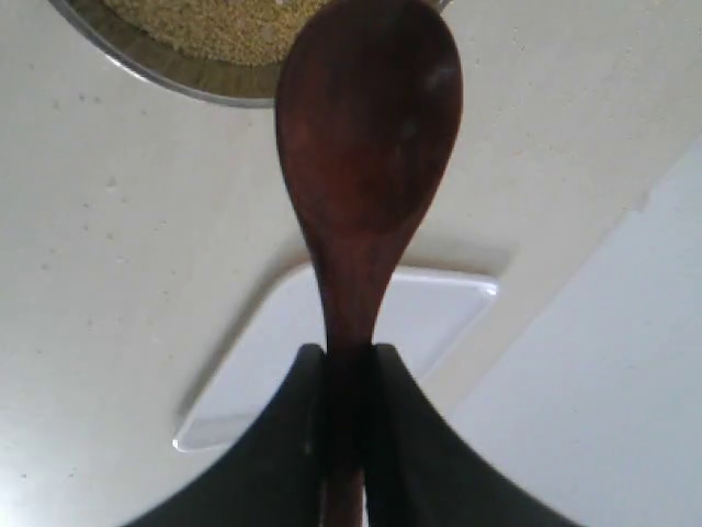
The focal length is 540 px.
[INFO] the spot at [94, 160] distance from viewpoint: 22.3 cm
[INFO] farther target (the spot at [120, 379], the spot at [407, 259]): the spot at [407, 259]
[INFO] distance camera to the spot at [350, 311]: 10.7 cm
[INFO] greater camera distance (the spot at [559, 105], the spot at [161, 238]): the spot at [559, 105]
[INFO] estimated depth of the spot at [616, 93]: 39.1 cm
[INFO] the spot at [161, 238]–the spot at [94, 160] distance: 5.6 cm
